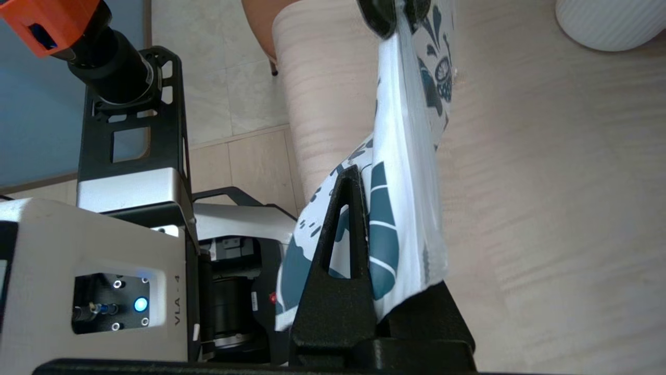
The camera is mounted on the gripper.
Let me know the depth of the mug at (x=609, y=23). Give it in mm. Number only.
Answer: 296
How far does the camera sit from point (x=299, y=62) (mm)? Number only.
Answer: 340
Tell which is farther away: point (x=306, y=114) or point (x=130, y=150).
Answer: point (x=130, y=150)
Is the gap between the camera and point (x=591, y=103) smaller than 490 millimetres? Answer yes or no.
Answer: yes
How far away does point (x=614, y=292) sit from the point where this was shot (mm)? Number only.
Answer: 242
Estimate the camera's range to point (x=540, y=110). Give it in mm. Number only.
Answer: 300
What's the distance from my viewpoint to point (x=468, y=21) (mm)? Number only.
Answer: 343
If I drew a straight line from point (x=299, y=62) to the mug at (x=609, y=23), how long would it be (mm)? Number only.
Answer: 283
